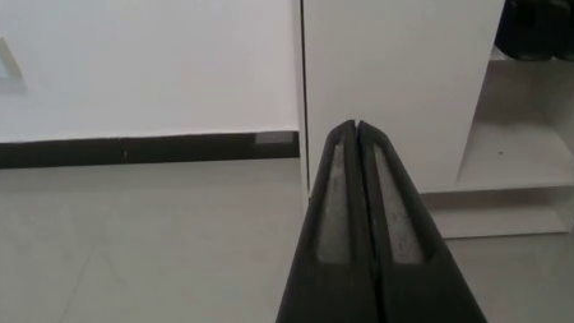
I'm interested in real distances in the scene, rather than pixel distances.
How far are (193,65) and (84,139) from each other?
0.288 m

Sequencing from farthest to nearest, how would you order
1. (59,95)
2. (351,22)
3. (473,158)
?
1. (59,95)
2. (473,158)
3. (351,22)

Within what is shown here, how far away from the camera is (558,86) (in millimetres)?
701

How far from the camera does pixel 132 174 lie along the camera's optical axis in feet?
2.903

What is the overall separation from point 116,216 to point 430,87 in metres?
0.624

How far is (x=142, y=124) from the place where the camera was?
2.829ft

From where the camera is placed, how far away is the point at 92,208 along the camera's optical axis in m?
0.838

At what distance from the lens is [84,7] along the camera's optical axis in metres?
0.711

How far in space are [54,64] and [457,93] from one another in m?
0.694

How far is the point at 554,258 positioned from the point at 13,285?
930mm

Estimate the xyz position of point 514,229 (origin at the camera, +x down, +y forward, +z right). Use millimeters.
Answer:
(123, 719, 413)

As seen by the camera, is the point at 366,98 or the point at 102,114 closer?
the point at 366,98

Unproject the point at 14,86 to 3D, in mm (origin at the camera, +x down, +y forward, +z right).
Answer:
(-140, 806, -502)

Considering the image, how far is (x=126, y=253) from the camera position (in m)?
0.764

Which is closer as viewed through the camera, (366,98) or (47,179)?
(366,98)

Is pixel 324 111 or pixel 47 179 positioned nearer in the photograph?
pixel 324 111

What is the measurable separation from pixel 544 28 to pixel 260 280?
1.932 feet

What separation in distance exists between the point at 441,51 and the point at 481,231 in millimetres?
387

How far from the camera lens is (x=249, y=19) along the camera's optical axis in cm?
72.0

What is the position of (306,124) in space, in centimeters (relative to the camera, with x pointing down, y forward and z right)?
(-4.8, 54.5, 2.7)

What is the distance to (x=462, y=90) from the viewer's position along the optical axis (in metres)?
0.521

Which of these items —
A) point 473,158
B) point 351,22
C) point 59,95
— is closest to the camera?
point 351,22

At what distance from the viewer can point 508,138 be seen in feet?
2.340
